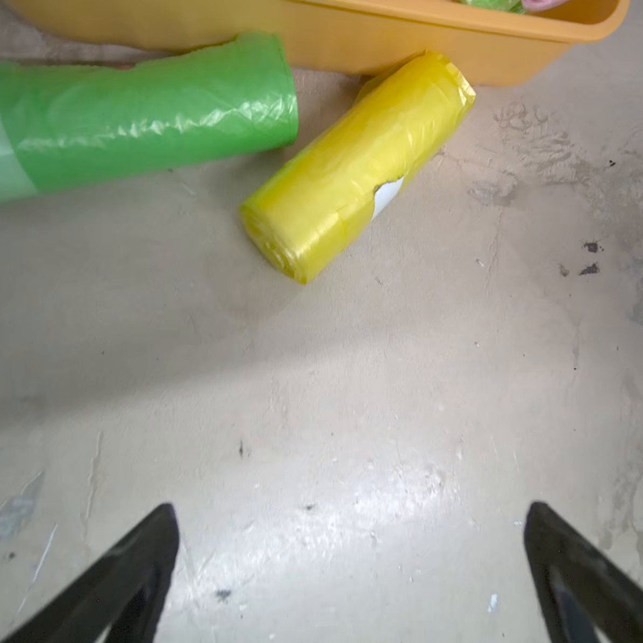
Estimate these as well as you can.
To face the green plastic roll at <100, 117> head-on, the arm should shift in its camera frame up.
